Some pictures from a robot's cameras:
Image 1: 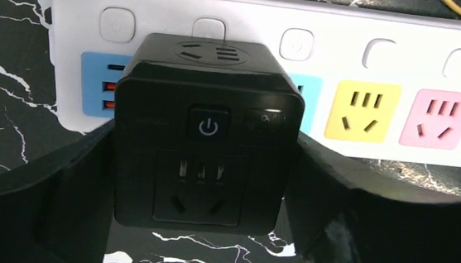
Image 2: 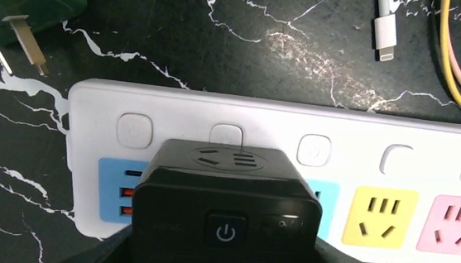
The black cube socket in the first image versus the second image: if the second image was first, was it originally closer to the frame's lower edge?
yes
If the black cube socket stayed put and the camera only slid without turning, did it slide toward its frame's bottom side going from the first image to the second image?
no
